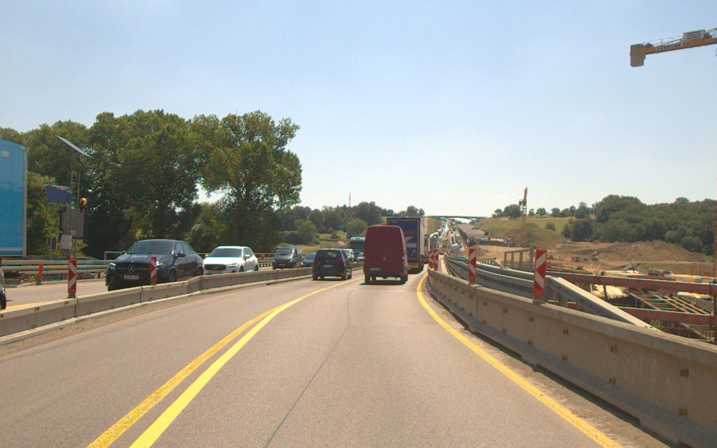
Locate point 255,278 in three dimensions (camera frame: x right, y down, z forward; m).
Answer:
(-4.19, 2.12, 30.91)

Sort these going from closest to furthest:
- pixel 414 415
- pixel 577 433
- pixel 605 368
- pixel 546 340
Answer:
pixel 577 433 → pixel 414 415 → pixel 605 368 → pixel 546 340

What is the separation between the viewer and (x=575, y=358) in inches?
352

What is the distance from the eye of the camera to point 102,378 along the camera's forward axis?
858 cm

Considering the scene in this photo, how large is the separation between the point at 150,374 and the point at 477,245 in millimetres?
8421

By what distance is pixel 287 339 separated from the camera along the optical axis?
41.3 feet

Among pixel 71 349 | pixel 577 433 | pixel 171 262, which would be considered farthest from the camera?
pixel 171 262

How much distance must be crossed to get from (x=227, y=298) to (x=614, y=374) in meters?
16.6

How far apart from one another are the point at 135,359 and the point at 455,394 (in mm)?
4482

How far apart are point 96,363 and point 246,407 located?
3.37m

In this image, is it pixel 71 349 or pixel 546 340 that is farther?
pixel 71 349

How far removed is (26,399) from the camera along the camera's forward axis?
744 cm

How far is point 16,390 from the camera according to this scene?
7790 mm

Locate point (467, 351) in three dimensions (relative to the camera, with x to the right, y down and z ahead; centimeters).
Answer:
(164, 182, 1153)

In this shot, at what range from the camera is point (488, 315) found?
44.4 ft

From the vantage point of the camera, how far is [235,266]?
33.1m

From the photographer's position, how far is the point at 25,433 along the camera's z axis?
6135 millimetres

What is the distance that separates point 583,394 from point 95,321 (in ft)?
32.5

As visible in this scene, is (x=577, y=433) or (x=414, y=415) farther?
(x=414, y=415)

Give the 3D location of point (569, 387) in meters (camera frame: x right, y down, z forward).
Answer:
(2.37, 1.76, 8.68)

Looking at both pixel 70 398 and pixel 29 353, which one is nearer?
pixel 70 398

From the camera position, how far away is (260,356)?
10.5 meters

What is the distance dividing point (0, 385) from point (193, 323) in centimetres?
694
